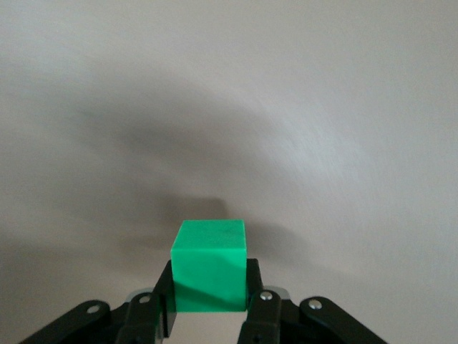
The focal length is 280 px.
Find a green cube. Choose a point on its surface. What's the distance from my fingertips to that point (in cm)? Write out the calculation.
Where the fingertips would meet: pixel (212, 274), depth ≈ 16.4 cm
Green cube: pixel (209, 249), depth ≈ 12.9 cm
Forward = object depth - fingertip depth = 12.9 - 16.4 = -3.5 cm
Right of the fingertips ≈ 0.1 cm
Down from the fingertips ≈ -2.5 cm
Total distance = √(forward² + right² + down²) = √((-3.5)² + 0.1² + (-2.5)²) = 4.3 cm
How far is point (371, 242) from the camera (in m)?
0.20
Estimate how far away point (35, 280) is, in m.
0.21
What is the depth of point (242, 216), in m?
0.20
